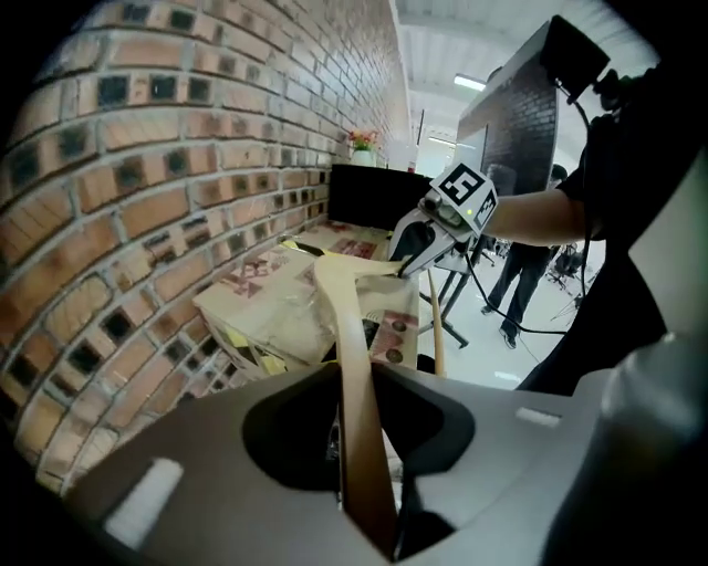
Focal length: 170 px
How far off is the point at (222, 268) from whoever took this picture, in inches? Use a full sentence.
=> In camera coordinates, the point at (222, 268) has a depth of 11.9 in.
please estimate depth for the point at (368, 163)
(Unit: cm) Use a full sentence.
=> The point at (368, 163) has a depth from the camera of 70.5 cm.
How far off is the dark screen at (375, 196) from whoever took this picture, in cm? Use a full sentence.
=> The distance between the lens and the dark screen at (375, 196) is 59.9 cm.
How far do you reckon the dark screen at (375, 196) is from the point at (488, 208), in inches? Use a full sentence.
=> The dark screen at (375, 196) and the point at (488, 208) sit about 19.1 in from each other.
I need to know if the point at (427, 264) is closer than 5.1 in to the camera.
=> No.
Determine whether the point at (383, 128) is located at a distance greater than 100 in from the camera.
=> No.
